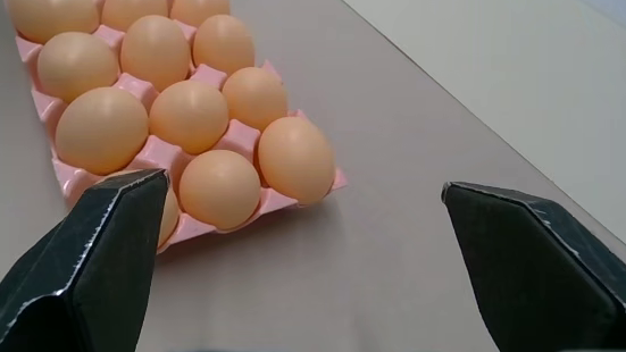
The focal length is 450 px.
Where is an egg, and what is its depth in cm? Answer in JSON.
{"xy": [219, 187], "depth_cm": 20.4}
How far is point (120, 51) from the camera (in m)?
0.263
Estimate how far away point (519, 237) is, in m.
0.074
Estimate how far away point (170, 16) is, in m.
0.306
